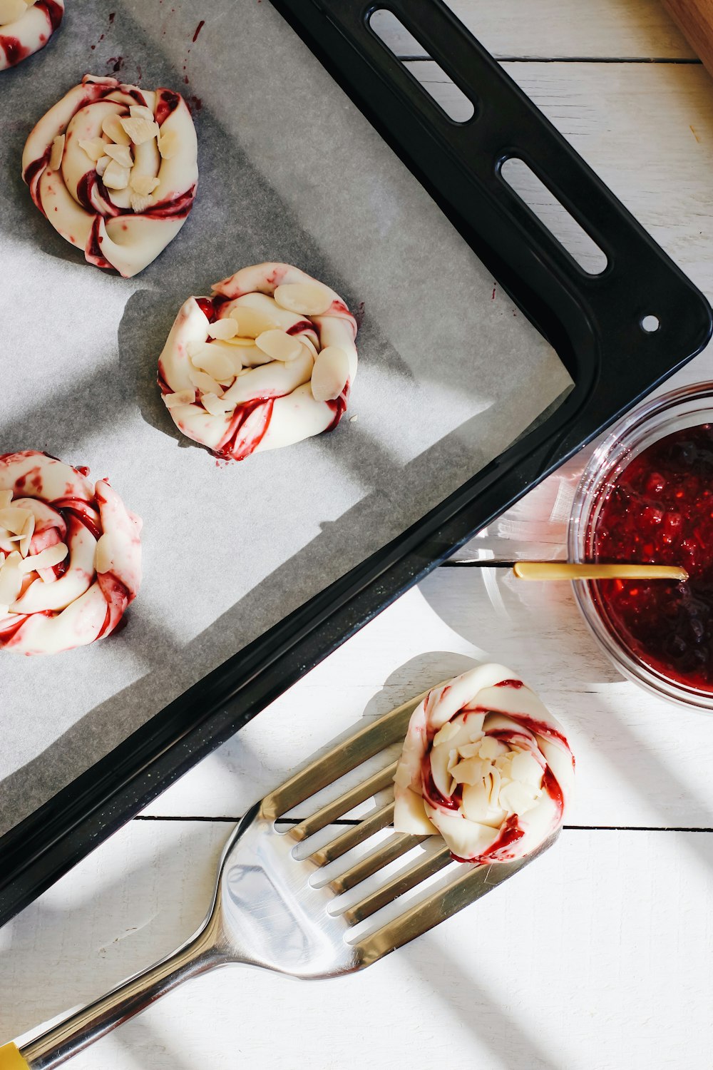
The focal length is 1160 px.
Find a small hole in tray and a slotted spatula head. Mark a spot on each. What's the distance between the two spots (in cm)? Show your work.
Small hole in tray: at (552, 215), depth ≈ 45.0 cm
Slotted spatula head: at (312, 898), depth ≈ 45.0 cm
Offset across the image ≈ 28.1 cm
Depth offset = 45.0 - 45.0 = 0.0 cm
Straight-line distance = sqrt(offset across the image^2 + depth offset^2) = sqrt(28.1^2 + 0.0^2) = 28.1 cm
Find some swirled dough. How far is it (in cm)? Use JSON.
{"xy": [115, 171], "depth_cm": 43.8}
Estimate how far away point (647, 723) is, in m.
0.457
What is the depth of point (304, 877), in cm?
45.0
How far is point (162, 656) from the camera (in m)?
0.436
